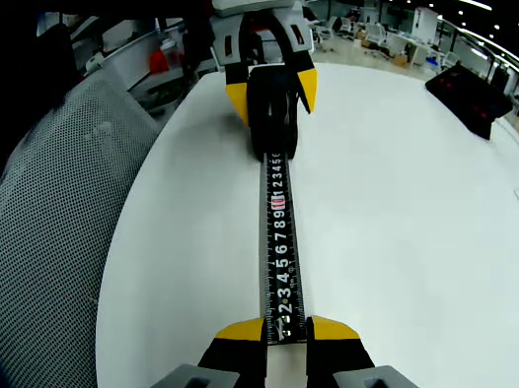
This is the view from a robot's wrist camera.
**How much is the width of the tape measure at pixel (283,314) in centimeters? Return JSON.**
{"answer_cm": 2.3}

